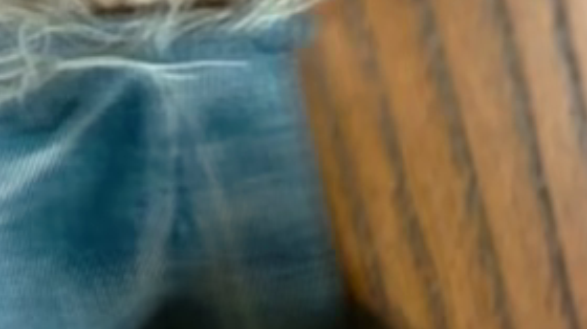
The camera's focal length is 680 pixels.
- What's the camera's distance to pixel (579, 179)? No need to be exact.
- around 3 inches
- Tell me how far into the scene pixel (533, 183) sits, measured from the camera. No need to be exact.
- around 3 inches
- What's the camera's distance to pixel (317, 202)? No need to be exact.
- around 3 inches
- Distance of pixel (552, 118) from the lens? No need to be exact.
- around 3 inches
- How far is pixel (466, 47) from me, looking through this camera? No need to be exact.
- around 3 inches
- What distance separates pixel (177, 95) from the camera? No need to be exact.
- around 3 inches
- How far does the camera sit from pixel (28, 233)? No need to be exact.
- around 3 inches
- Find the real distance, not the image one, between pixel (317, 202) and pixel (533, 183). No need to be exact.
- around 1 inch
